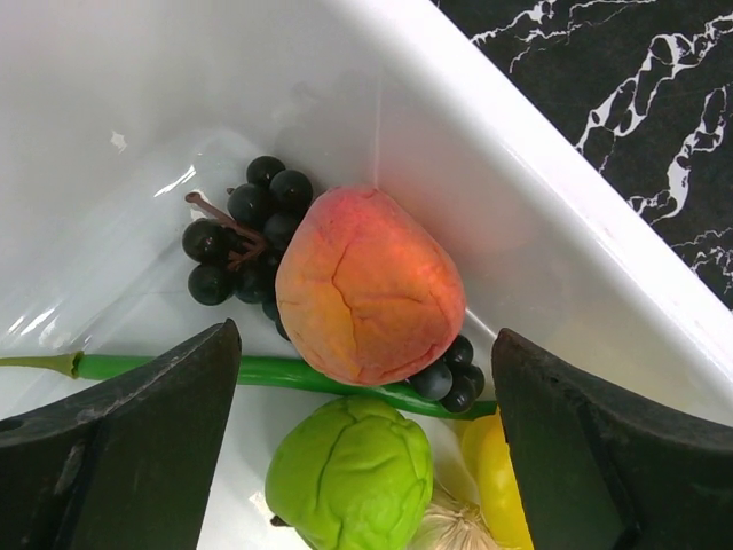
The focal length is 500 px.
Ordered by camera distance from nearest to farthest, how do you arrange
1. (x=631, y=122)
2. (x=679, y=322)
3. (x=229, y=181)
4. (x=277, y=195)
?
(x=679, y=322)
(x=277, y=195)
(x=229, y=181)
(x=631, y=122)

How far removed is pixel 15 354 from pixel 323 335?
15.6 cm

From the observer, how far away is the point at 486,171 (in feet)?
0.405

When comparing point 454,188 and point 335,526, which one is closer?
point 454,188

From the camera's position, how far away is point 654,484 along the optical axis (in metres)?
0.063

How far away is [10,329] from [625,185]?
319 mm

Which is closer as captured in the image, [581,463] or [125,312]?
[581,463]

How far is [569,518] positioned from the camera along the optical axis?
0.294ft

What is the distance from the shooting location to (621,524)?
0.071 m

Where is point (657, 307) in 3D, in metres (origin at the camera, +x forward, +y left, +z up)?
(0.120, -0.072, -0.008)

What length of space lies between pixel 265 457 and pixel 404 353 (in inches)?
4.71

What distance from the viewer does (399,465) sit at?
0.189 metres

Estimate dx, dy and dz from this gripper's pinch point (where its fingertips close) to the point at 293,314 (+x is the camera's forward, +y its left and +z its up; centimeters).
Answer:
(0.8, 2.2, 0.8)

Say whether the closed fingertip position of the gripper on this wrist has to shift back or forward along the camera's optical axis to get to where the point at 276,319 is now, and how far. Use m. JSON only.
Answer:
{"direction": "forward", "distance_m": 0.070}

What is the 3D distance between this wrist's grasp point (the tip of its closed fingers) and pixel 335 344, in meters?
0.009

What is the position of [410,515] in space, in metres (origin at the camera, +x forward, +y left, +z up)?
(0.190, -0.017, -0.093)

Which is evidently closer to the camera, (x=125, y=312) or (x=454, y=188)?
(x=454, y=188)

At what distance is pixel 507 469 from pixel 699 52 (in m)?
0.271

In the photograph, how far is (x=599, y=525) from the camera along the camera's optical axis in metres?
0.078

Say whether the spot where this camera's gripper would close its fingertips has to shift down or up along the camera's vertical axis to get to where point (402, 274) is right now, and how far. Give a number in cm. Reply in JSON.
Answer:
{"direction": "up", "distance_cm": 2.0}

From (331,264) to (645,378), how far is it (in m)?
0.105

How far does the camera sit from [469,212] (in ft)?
0.482

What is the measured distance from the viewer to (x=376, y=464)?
0.609 feet

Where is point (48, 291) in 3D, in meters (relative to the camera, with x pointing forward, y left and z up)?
(0.218, 0.141, -0.007)

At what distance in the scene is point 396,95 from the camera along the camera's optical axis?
123 mm

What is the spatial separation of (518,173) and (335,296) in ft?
0.205

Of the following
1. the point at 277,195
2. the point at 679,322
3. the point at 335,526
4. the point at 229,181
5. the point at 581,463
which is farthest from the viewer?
the point at 229,181
